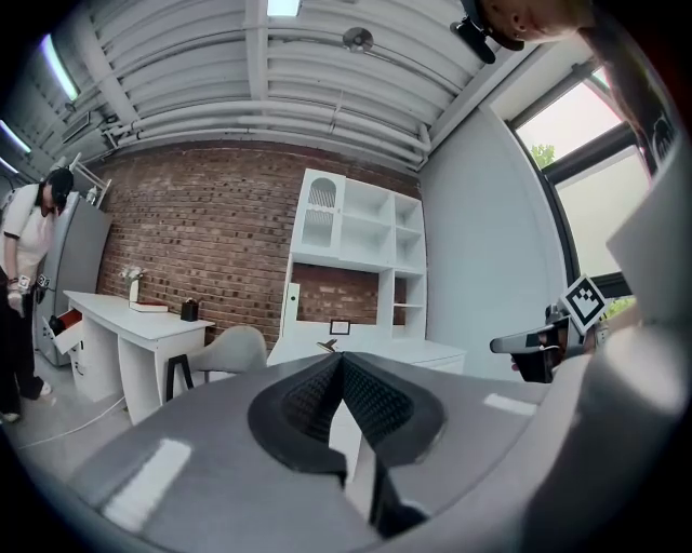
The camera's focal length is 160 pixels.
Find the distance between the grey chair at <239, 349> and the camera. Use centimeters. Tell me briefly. From where the picture was taken, the grey chair at <239, 349> is about 78.1 cm away.
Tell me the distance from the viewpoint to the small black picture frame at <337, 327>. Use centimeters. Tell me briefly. In camera coordinates, the small black picture frame at <337, 327> has a depth of 116.2 cm.
